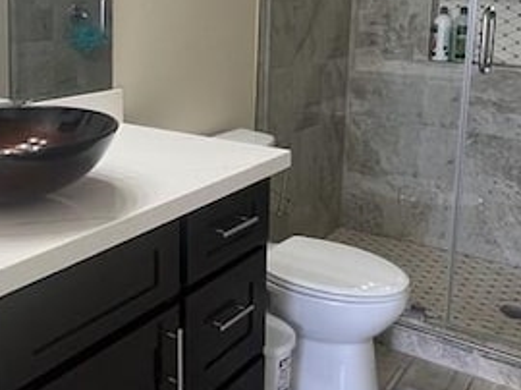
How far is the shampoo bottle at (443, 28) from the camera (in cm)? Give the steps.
Edge pixels: (444, 2), (439, 62)
Actual size ≈ 27.2 cm
Size in pixels = √((444 − 439)² + (62 − 2)²) = 60 px
Focal length ≈ 680 px
Depth = focal length × actual size ÷ size in pixels = 680 × 27.2 ÷ 60 = 308.3 cm
